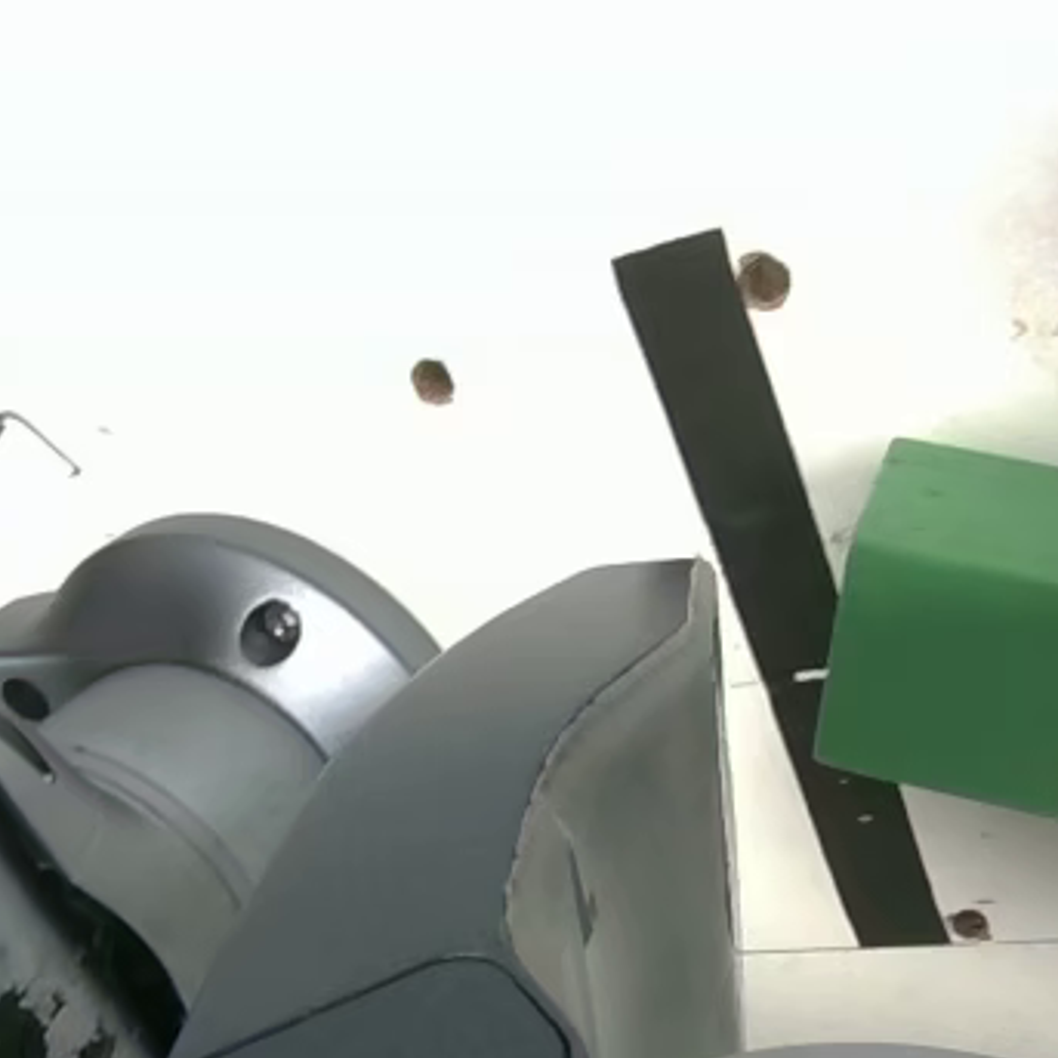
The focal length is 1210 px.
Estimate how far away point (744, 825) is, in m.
0.25
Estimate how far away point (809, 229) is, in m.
0.18
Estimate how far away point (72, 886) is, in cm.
18.9
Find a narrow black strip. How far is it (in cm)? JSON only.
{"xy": [680, 288], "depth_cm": 19.3}
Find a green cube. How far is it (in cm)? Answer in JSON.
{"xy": [994, 566], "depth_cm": 16.2}
